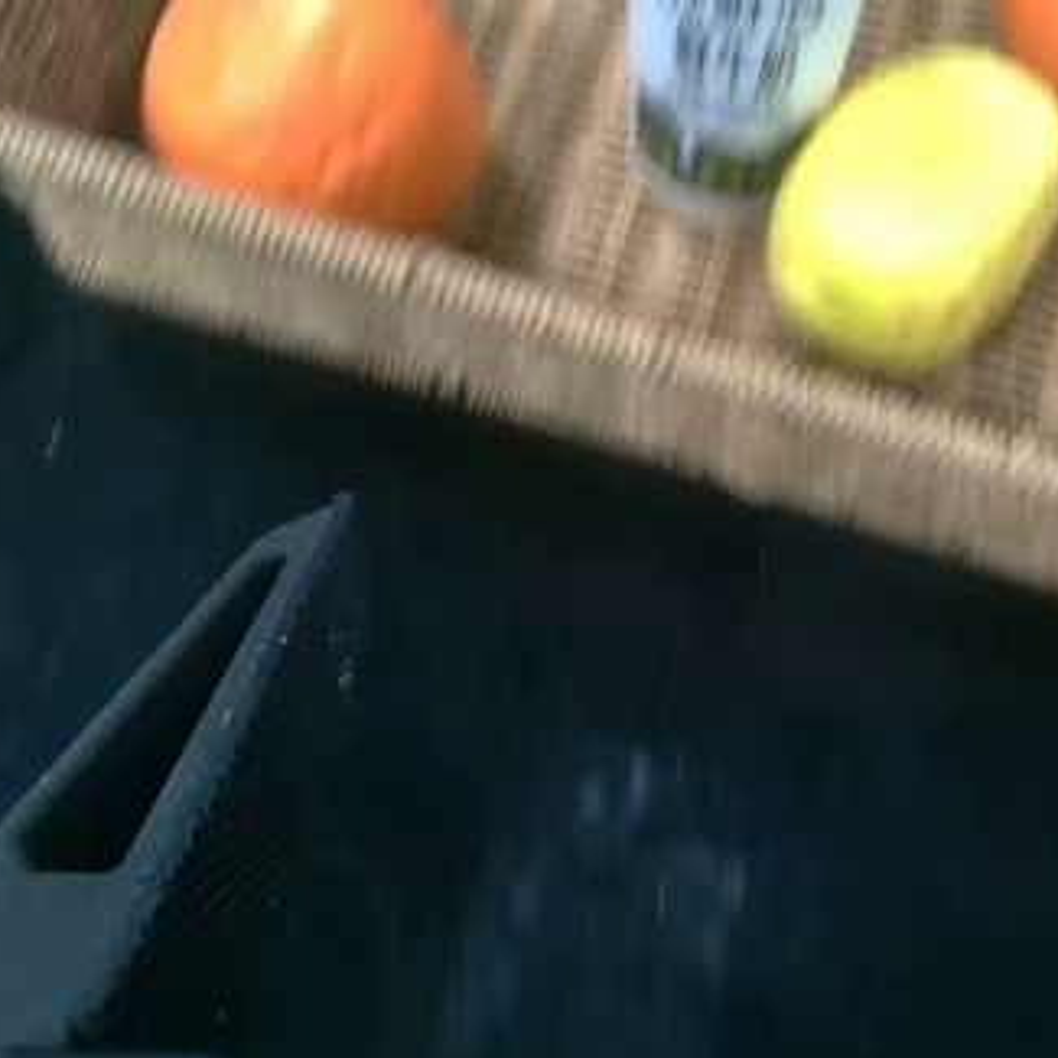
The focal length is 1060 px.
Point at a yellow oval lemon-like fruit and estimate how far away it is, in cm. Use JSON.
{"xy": [926, 180], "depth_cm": 23.6}
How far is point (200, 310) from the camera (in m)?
0.289
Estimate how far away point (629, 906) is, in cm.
26.0
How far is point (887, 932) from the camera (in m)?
0.260
